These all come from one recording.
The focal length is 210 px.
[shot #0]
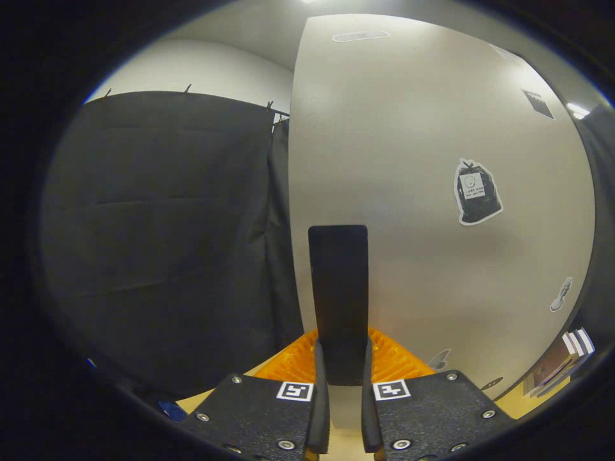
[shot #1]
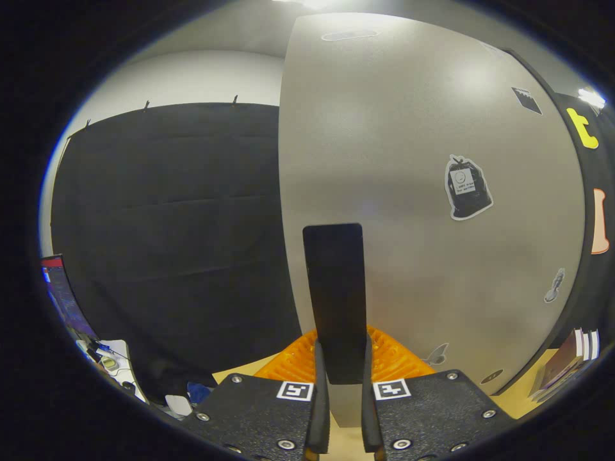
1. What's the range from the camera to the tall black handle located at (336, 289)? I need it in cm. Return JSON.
{"answer_cm": 10.7}
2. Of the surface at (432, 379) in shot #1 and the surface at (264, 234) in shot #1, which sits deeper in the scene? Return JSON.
{"answer": "surface at (264, 234) in shot #1"}
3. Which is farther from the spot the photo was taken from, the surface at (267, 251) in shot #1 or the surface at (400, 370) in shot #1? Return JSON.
{"answer": "surface at (267, 251) in shot #1"}
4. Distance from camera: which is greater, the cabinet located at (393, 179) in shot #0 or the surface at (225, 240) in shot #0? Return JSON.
{"answer": "surface at (225, 240) in shot #0"}
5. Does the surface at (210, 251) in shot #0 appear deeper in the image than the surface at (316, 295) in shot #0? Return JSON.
{"answer": true}
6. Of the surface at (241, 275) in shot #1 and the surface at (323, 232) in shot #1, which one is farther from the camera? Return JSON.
{"answer": "surface at (241, 275) in shot #1"}
